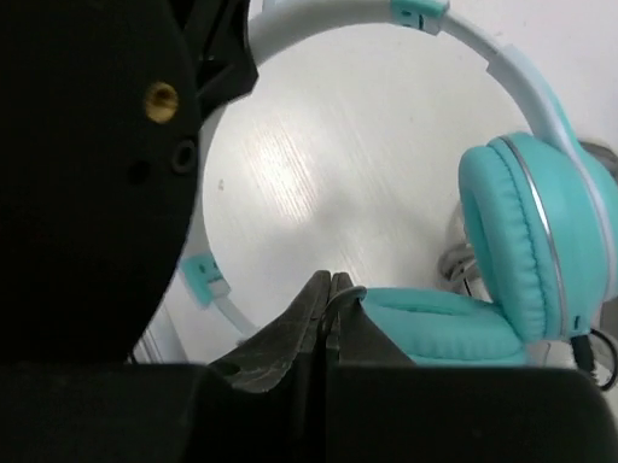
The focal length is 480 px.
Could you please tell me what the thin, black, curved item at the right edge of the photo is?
It appears to be a cable plugged into the headphones.

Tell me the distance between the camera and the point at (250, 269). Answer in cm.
40.1 cm.

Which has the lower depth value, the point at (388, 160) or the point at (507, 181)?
The point at (507, 181).

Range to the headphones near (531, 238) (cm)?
16.4 cm.

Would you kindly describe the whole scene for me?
A pair of white and teal headphones lies on a pale, glossy surface, with its padded cups toward the right and a black cable at the far right. Dark parts of the gripper fill the left side and the bottom of the view, with its pointed fingertips near the bottom centre. Light reflects off the surface inside the curve of the headband.

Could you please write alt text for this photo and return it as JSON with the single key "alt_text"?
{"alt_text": "Wrist-camera view past dark gripper parts of white and teal over-ear headphones lying on a pale, shiny surface."}

